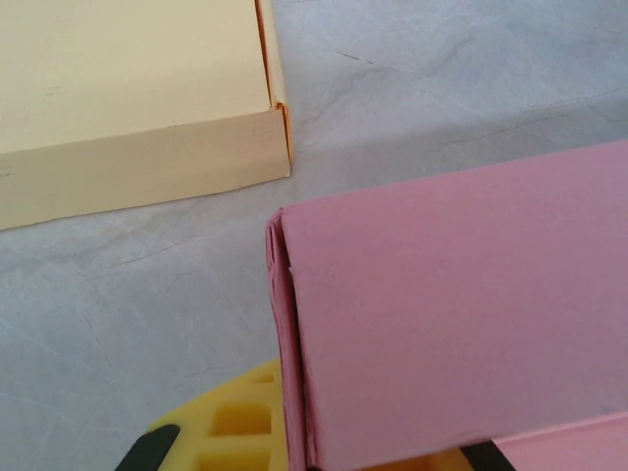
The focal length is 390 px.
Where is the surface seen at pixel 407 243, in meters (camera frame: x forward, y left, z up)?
(0.063, -0.016, -0.001)

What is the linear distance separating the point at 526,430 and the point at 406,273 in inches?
1.01

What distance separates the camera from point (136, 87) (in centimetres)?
15.3

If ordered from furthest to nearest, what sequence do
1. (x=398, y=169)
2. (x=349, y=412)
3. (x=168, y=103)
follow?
(x=398, y=169) → (x=168, y=103) → (x=349, y=412)

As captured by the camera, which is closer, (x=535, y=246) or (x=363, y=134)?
(x=535, y=246)

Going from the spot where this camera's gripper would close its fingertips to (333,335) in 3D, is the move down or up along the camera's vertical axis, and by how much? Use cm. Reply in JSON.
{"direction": "up", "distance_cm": 2.1}

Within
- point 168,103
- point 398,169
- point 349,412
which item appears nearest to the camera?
point 349,412

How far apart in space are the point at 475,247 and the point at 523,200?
1.4 centimetres

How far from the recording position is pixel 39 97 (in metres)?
0.152

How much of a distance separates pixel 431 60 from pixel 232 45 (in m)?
0.110

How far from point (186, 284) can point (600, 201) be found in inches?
5.62

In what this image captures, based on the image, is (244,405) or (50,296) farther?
(50,296)

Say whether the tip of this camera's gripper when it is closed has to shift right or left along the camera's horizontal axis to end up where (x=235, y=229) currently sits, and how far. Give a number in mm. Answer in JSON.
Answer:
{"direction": "left", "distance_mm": 33}

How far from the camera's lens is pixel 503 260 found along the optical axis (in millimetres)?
61

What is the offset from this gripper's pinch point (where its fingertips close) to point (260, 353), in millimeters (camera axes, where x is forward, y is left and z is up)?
(57, 19, -10)

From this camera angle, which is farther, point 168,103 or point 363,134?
point 363,134

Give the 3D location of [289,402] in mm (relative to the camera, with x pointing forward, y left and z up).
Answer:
(68, 3, -30)

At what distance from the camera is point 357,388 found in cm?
5.3

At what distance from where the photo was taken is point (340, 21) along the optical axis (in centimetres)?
22.2

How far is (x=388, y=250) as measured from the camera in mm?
62

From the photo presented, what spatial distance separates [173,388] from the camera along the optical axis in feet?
0.480

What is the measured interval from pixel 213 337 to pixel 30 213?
10.1 cm

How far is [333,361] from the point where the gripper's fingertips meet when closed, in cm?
4.2

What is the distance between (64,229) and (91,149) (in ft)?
0.165

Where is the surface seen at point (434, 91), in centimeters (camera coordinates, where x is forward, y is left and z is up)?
(19.8, -6.5, 7.5)

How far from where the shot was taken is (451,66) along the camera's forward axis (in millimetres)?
205

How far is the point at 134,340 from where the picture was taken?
0.154 metres
